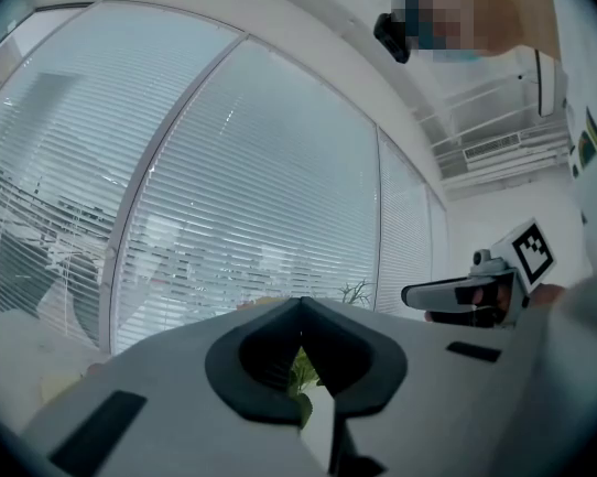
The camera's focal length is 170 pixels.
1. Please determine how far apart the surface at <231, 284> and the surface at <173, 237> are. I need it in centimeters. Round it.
22
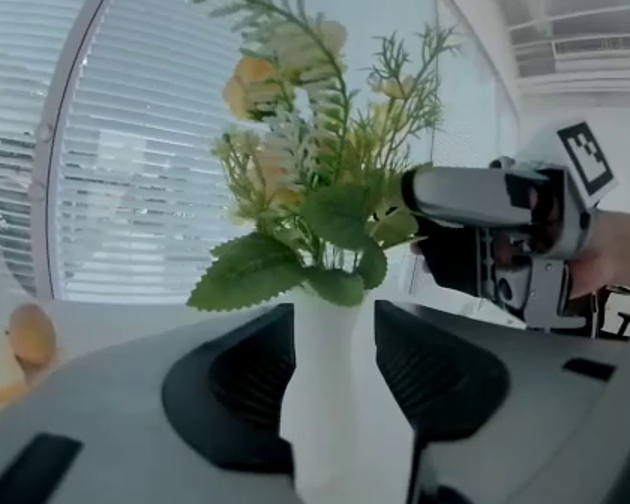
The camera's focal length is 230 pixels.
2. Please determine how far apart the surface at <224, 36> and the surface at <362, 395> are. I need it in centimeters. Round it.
116
